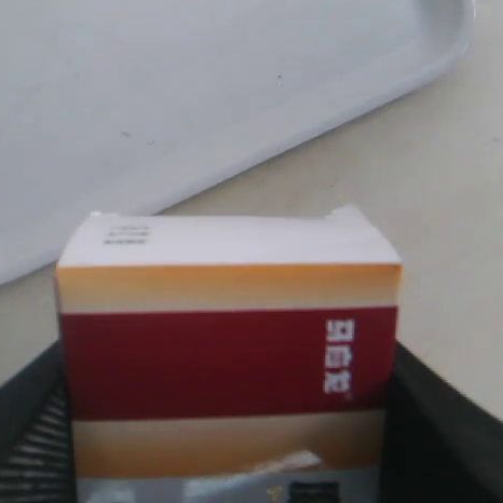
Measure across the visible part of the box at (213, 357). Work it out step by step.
Real size ≈ 5.7 cm
Edges: (64, 361), (393, 353)
Size in the image = sqrt((393 - 64)^2 + (361 - 353)^2) = 329 px
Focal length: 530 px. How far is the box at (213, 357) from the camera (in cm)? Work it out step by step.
Distance = focal length * real size / size in the image = 530 * 5.7 / 329 = 9.2 cm
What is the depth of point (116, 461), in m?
0.09
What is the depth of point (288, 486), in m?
0.10
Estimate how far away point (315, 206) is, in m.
0.24
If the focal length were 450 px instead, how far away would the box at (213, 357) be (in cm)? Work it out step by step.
Distance = focal length * real size / size in the image = 450 * 5.7 / 329 = 7.8 cm
